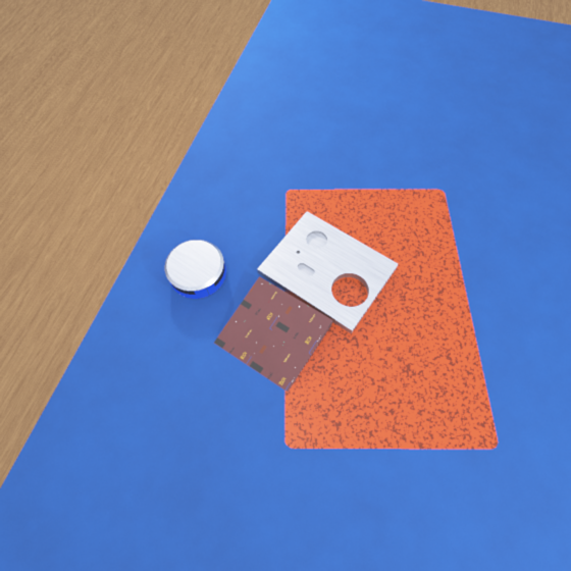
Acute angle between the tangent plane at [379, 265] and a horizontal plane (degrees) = 0 degrees
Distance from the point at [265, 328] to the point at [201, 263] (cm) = 13.2 cm
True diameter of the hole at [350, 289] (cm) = 5.4 cm
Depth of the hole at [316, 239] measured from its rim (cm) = 0.5 cm
